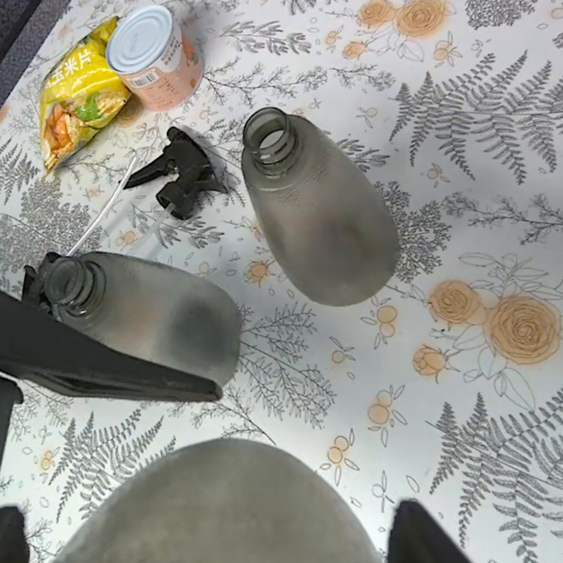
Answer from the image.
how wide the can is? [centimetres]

9.5 cm

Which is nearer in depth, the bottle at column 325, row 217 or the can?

the bottle

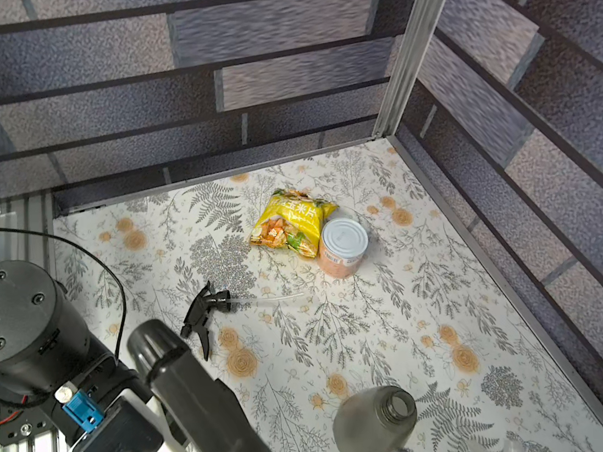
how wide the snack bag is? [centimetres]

10.3 cm

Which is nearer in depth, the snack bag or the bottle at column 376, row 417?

the bottle

